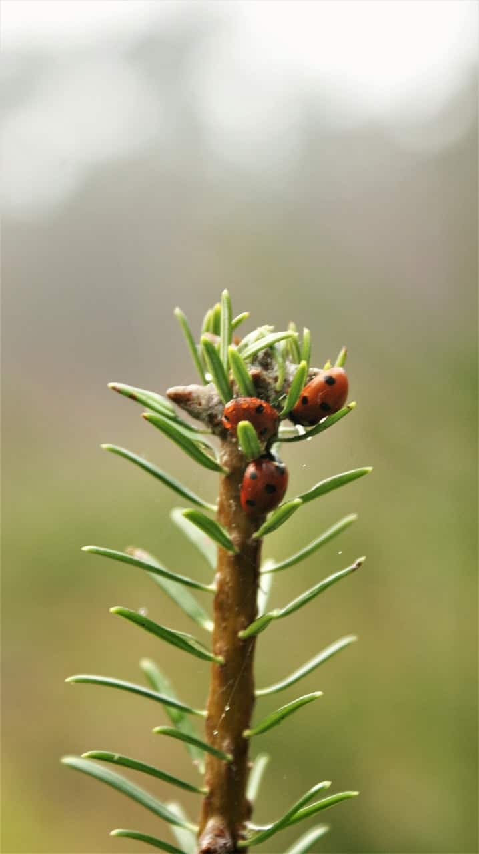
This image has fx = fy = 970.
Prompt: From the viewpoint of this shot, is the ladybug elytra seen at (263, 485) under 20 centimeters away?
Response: Yep.

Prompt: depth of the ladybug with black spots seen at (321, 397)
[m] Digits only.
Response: 0.102

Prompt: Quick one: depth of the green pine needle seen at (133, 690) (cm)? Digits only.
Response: 10.3

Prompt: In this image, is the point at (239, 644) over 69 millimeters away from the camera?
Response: Yep.

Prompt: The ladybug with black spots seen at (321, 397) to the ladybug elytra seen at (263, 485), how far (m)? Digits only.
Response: 0.011

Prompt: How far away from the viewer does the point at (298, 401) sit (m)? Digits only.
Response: 0.104

